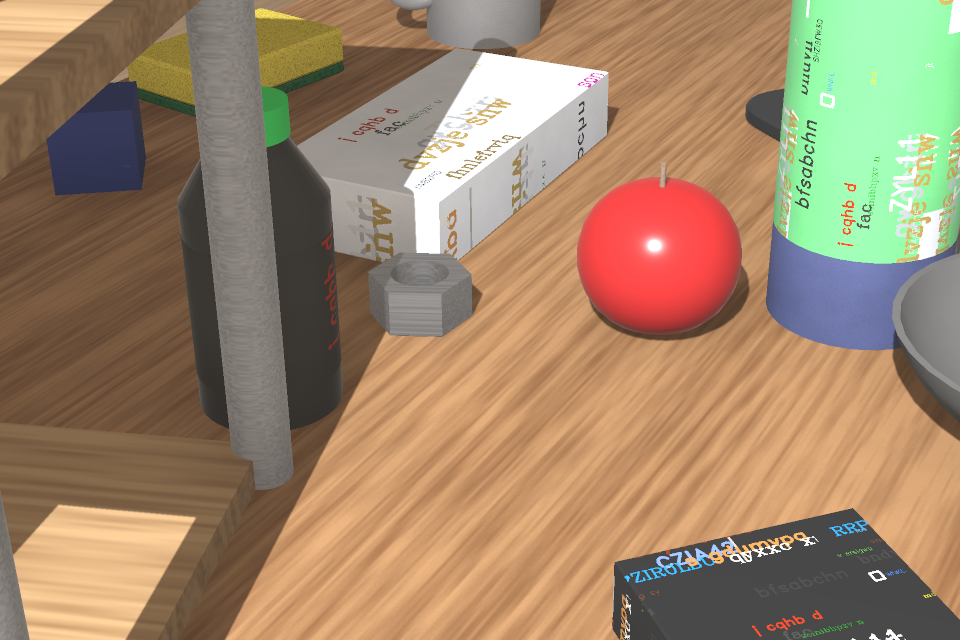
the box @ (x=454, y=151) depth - 72.0 centimetres
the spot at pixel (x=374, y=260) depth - 70.2 centimetres
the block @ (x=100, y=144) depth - 76.4 centimetres
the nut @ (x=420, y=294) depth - 62.9 centimetres
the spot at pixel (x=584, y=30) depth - 100.2 centimetres
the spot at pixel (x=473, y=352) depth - 62.6 centimetres
